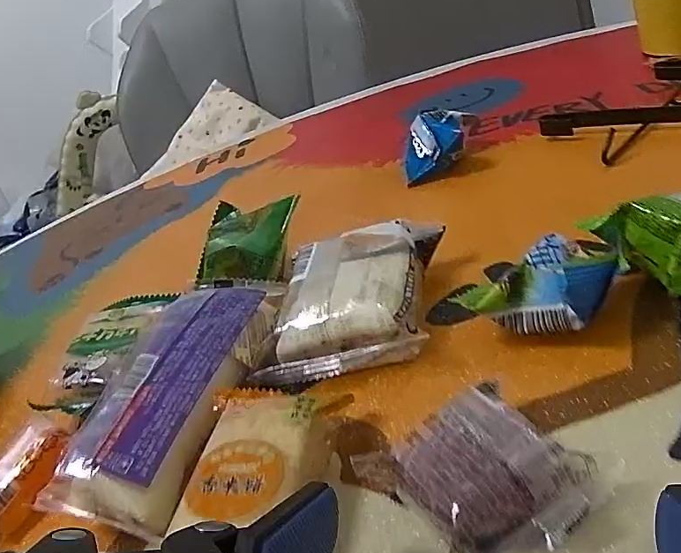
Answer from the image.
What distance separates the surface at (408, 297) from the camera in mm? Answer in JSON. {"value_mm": 244}
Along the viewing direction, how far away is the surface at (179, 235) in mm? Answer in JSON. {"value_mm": 453}
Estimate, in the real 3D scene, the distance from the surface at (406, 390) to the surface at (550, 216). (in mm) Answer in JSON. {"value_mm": 119}
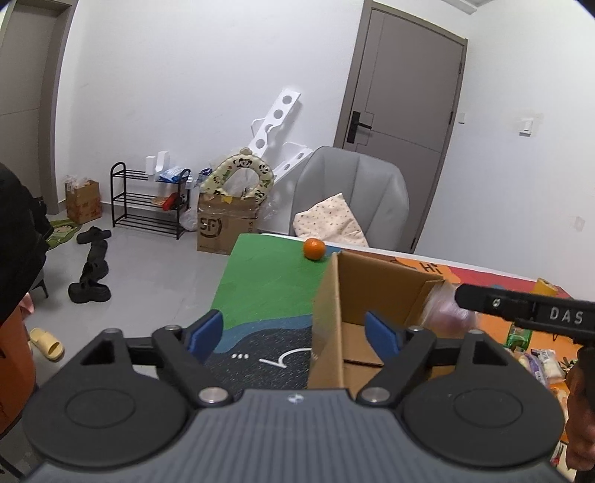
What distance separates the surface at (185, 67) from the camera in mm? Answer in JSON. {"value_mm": 1572}
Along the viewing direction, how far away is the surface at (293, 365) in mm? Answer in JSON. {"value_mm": 285}
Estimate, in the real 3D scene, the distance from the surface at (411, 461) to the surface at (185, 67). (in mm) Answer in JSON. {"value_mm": 2194}
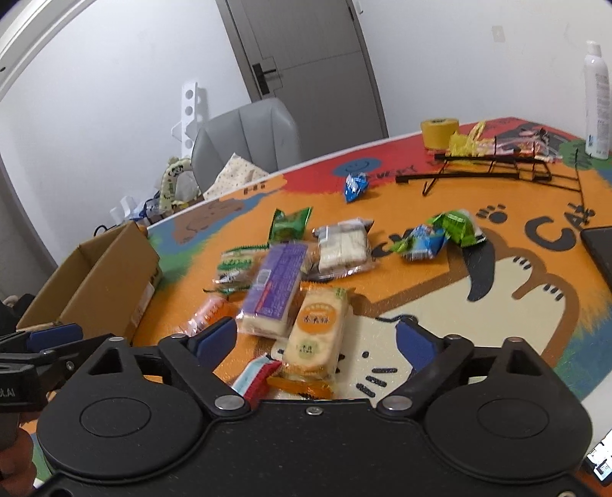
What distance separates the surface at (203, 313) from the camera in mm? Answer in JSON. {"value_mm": 268}
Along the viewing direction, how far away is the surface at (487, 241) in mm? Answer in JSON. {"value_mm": 261}
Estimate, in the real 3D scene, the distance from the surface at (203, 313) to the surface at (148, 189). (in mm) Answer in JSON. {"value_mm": 2121}
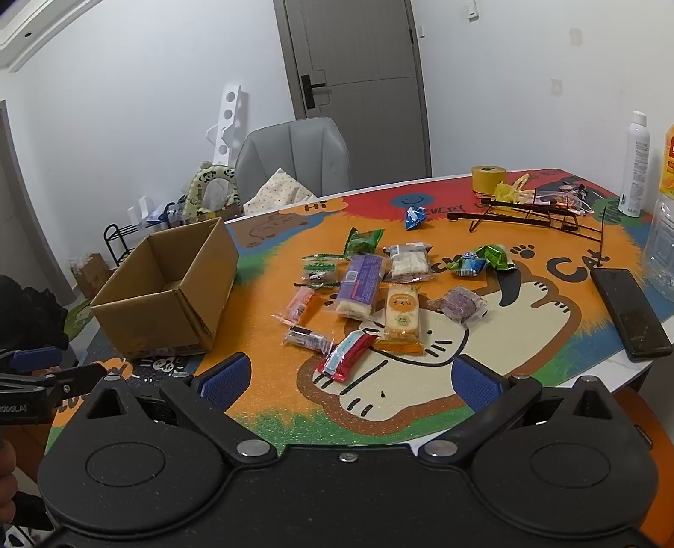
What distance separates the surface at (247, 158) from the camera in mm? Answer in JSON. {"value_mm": 1203}
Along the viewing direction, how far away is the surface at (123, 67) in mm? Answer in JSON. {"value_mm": 1522}
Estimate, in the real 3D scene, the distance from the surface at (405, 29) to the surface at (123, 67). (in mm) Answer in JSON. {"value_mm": 1962}
